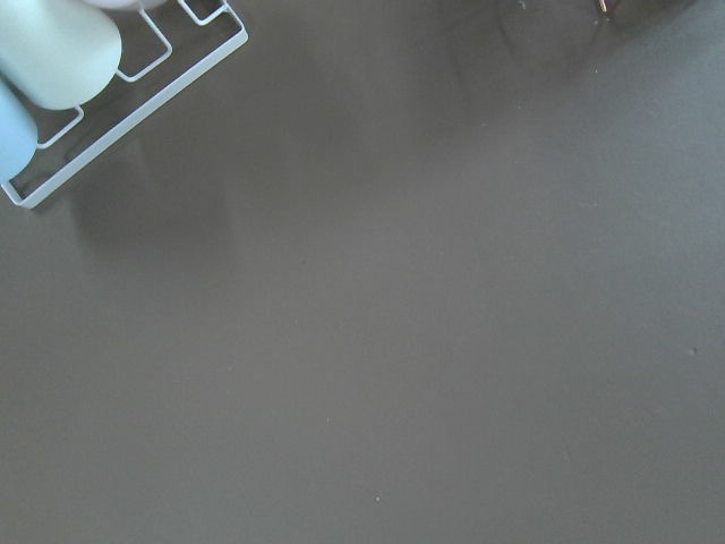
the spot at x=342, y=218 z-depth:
0.42 meters
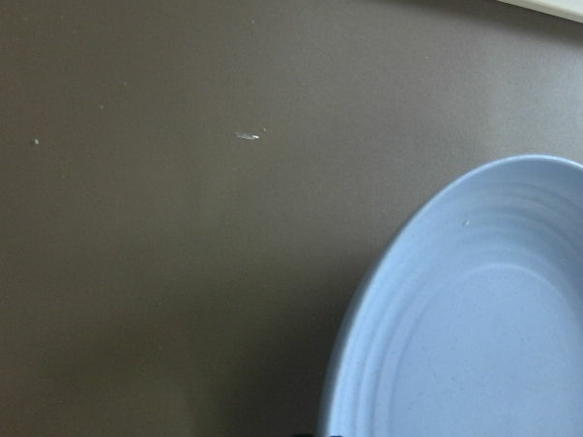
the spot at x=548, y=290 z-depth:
0.23 meters
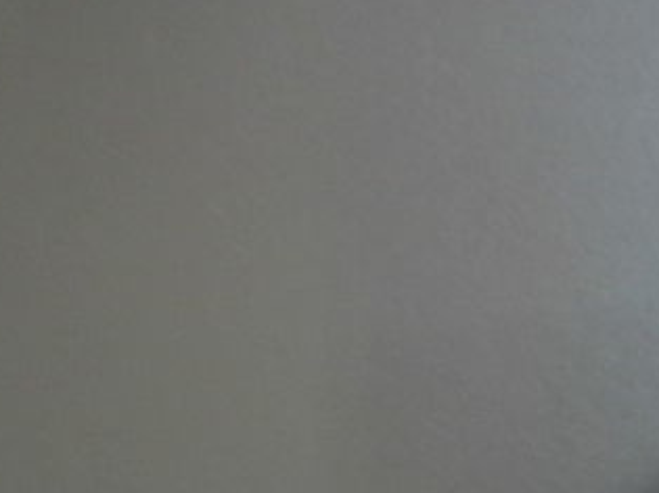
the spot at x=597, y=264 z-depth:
0.27 meters
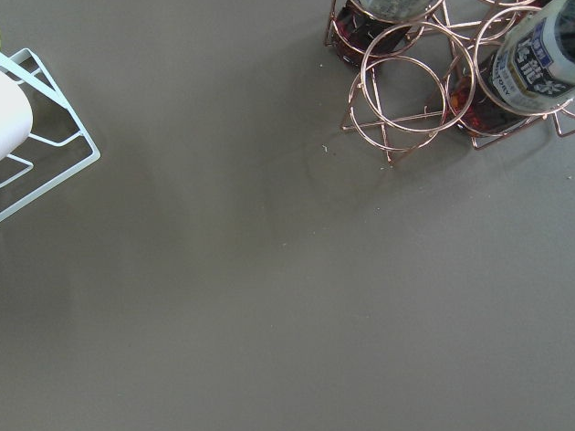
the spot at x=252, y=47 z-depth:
0.44 meters
